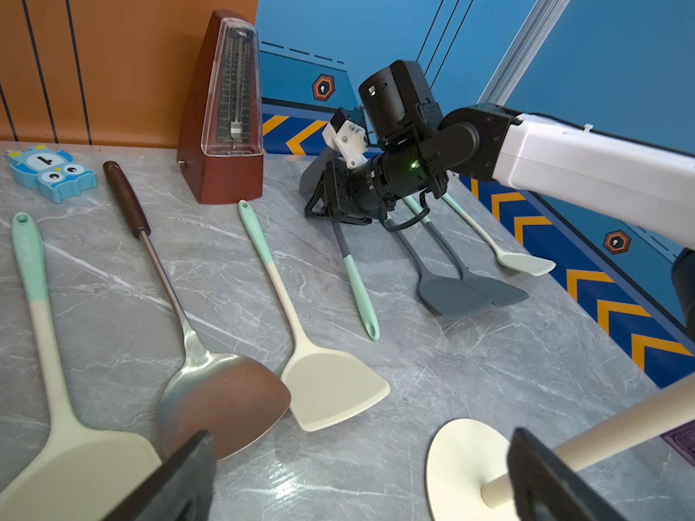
For alignment with the wood handle near (125, 194), what lateral step should the arm take in centimetres? Reply in plain English.
=> Approximately 26.9 cm left.
My fingers vs the spatula near (89, 467): how far apart, left to right in centimetres? Reply in plain English.
=> I'd say 18.6 cm left.
What's the image-vertical offset of the spatula near (89, 467) from the gripper's line in the wrist camera in centimetres? Reply in plain English.
=> Just 12.8 cm down.
